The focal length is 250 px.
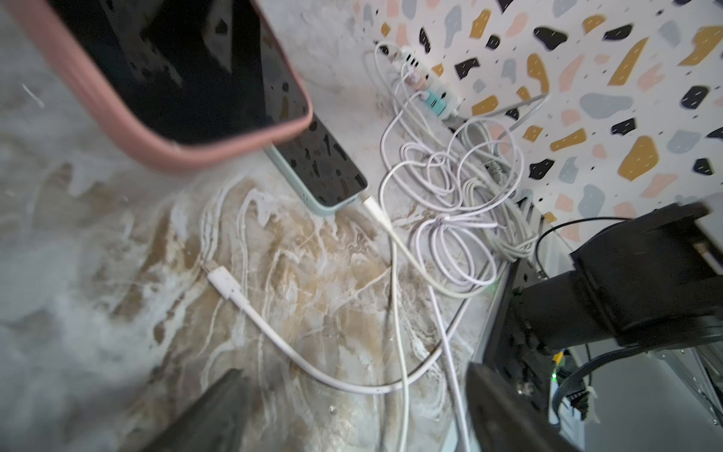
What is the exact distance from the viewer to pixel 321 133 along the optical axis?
9.48 inches

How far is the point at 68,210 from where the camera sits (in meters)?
0.121

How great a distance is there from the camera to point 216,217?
0.157 m

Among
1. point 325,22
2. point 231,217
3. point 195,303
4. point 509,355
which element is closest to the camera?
point 195,303

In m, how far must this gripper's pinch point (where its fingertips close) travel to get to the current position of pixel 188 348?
0.085

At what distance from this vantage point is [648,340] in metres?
0.184

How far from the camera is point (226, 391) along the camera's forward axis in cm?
8.0

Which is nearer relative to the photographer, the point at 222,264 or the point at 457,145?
the point at 222,264

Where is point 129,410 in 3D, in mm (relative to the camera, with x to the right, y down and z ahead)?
(-93, 66, 103)

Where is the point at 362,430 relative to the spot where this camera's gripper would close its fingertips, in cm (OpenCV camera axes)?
(0.3, 5.4, 4.9)

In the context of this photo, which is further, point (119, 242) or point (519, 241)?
point (519, 241)

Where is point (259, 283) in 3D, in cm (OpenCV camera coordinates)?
(-5.9, 2.7, 15.3)

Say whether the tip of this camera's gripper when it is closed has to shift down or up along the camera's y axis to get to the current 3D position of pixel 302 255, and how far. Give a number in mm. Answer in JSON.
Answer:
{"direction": "up", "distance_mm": 37}

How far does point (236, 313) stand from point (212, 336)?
15 millimetres

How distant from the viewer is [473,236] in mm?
285

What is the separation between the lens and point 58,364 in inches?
3.89

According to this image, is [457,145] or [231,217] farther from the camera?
[457,145]

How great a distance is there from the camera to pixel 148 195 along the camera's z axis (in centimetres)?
14.0

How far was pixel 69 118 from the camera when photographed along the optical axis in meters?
0.138

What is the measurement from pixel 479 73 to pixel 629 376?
510mm

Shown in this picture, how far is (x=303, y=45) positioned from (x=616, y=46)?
449 millimetres

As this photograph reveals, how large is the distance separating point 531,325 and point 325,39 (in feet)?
1.419

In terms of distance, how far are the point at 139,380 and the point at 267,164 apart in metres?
0.147

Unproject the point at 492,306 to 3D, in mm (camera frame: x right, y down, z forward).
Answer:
(142, 70, 266)

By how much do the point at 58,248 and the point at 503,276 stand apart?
1.198 feet

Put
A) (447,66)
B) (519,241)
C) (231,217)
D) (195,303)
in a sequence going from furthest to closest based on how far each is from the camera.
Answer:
(447,66) > (519,241) > (231,217) > (195,303)

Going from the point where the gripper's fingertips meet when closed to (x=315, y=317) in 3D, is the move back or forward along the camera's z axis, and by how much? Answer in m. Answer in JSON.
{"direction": "forward", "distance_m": 0.067}
